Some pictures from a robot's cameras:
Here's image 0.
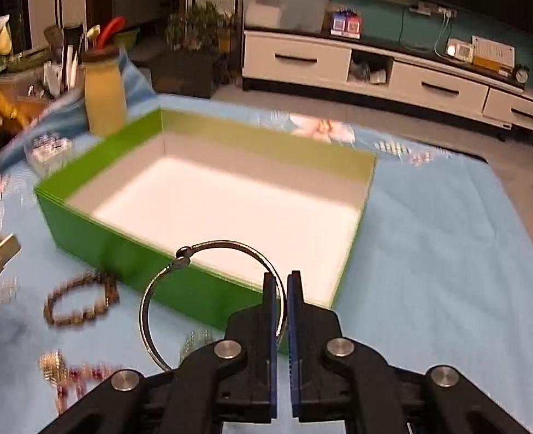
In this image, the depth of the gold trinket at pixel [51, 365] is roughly 197 millimeters.
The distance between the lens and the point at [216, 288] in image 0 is 212 millimeters.
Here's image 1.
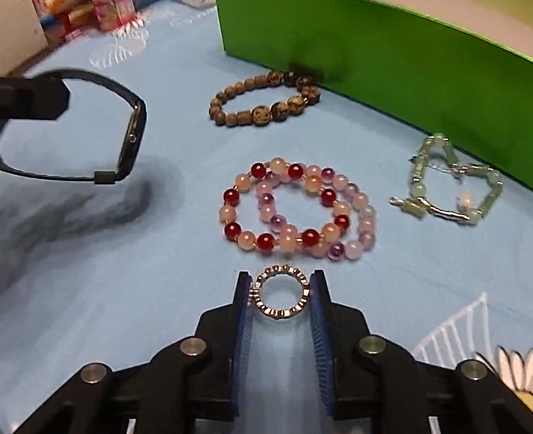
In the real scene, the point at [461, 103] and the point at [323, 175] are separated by 90 millimeters, point to point.
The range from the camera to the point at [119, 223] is 169 millimeters.
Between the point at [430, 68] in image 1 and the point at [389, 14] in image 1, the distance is 38 millimeters.
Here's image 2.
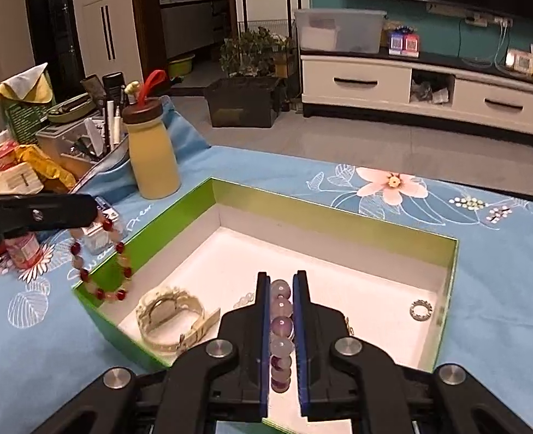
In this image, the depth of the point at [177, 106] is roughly 2342 millimeters.
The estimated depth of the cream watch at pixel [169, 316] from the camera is 307 millimeters.
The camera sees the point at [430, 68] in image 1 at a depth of 155 millimeters.
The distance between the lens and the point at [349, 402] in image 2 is 67 millimeters.
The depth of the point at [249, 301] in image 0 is 206 millimeters.
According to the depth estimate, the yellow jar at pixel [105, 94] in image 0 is 458 millimeters from the camera.
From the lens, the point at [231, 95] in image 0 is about 1867 millimeters away.
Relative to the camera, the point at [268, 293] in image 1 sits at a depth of 141 millimeters.
